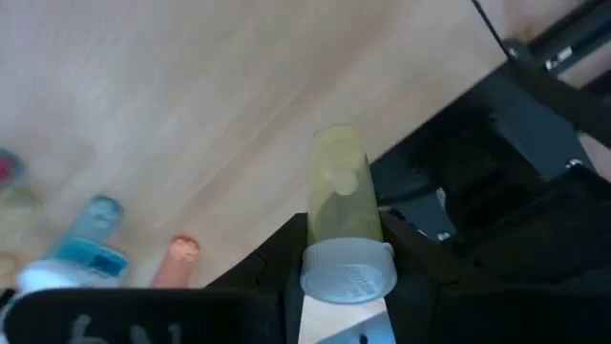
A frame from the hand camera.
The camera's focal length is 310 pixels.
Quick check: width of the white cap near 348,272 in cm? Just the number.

2.5

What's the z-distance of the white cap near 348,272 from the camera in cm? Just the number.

8.1

